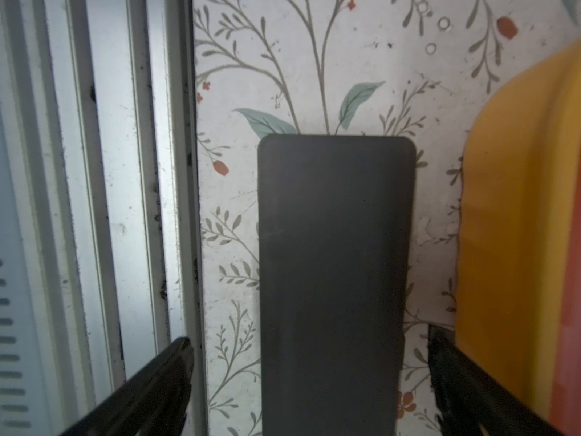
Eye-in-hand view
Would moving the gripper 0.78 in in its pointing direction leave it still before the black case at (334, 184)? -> yes
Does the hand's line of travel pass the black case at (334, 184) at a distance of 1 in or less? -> no
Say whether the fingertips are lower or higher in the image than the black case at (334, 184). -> lower
